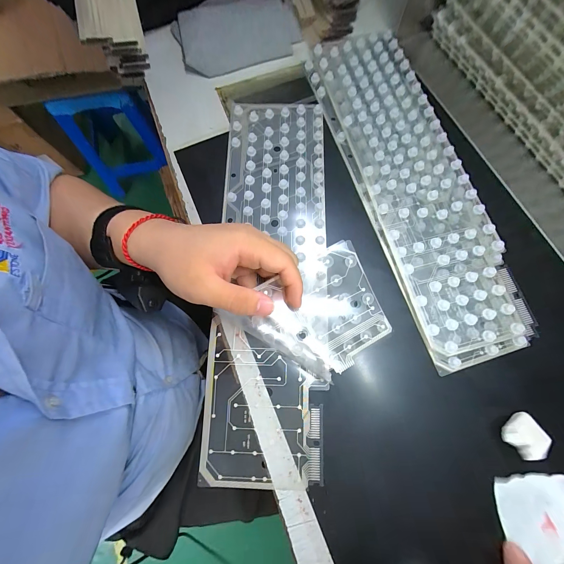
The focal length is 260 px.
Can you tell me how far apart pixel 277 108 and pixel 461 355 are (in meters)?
0.34

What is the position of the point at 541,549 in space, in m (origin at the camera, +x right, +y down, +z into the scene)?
(0.201, 0.207, 0.200)

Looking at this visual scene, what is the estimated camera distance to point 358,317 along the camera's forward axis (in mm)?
235

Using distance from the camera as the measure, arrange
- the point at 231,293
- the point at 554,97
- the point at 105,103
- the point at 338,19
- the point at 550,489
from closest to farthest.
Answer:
the point at 231,293 < the point at 550,489 < the point at 554,97 < the point at 338,19 < the point at 105,103

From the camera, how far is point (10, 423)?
0.16m

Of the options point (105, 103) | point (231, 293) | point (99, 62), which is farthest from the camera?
point (105, 103)

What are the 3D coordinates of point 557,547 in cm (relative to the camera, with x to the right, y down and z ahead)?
(21.3, 20.5, 19.9)

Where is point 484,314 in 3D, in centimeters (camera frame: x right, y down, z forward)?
(19.4, 3.1, 24.8)

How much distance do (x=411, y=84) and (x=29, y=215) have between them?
43.4 cm

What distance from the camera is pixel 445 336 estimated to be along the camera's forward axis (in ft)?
0.80

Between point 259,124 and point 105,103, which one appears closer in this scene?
point 259,124

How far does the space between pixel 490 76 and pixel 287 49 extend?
25.6 cm

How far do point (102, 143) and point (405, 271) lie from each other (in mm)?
1683

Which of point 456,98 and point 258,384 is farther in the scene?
point 456,98

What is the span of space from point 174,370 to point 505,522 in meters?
0.36

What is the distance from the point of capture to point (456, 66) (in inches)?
13.35

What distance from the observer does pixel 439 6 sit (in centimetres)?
33.3

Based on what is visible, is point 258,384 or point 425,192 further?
point 425,192

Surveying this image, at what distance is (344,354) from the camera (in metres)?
0.22

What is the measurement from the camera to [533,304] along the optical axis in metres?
0.35

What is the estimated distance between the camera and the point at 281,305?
0.23m

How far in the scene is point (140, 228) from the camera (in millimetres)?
227

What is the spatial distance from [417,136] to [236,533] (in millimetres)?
1482
